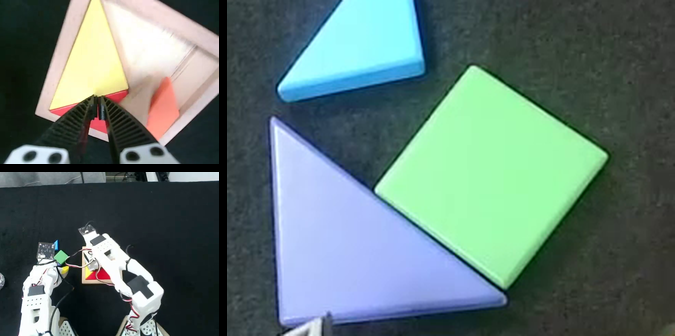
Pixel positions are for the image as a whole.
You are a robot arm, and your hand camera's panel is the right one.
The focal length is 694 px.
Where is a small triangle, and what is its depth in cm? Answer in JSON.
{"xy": [363, 29], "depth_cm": 15.5}
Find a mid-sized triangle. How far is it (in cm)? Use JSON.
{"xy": [351, 245], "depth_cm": 14.2}
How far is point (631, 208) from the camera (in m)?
0.145
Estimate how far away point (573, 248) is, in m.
0.145
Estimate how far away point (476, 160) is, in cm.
14.2
